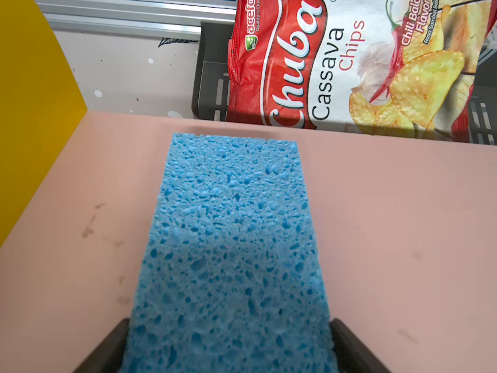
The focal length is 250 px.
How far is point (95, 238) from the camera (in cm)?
12.3
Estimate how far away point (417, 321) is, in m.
0.111
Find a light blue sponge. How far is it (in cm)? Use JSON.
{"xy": [214, 235], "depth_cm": 10.7}
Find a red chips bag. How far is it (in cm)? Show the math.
Position in the image: (348, 56)
Edges: (229, 45), (476, 66)
Size in the image = √((476 − 229)² + (66 − 45)²) = 248 px
Actual size ≈ 24.5 cm
Depth = focal length × actual size / size in the image = 250 × 24.5 / 248 = 24.7 cm
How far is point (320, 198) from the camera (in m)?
0.147
